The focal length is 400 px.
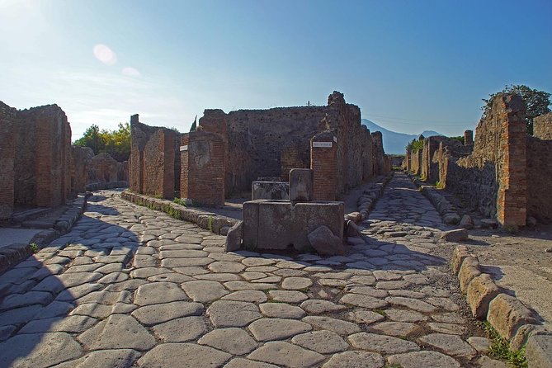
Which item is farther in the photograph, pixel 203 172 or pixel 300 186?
pixel 203 172

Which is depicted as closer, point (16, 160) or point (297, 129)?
point (16, 160)

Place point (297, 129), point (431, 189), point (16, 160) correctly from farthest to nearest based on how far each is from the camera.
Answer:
point (297, 129) → point (431, 189) → point (16, 160)

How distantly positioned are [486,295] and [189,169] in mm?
8925

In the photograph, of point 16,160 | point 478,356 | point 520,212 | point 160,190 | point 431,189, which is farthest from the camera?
point 431,189

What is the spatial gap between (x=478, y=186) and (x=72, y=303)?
9994 millimetres

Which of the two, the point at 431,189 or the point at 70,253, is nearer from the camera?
the point at 70,253

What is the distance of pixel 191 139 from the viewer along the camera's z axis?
1105 cm

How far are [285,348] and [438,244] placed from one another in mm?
4483

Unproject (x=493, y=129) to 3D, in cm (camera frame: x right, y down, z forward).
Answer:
(484, -120, 888)

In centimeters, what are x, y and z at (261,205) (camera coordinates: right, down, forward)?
(-22, 32, 590)

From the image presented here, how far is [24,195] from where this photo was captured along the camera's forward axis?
35.6 ft

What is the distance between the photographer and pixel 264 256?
548 centimetres

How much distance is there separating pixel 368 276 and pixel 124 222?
6.30m

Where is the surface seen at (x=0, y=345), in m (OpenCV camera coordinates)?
(-1.86, 1.09, 2.69)

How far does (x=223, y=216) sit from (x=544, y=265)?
548 cm

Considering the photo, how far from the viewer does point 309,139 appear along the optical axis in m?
19.2

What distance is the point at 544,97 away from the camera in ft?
100

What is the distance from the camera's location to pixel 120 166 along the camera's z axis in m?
33.6

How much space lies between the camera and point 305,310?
3330 mm

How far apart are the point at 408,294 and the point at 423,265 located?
134cm

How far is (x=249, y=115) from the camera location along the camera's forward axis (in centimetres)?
2083

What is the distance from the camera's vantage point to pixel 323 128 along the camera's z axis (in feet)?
47.3
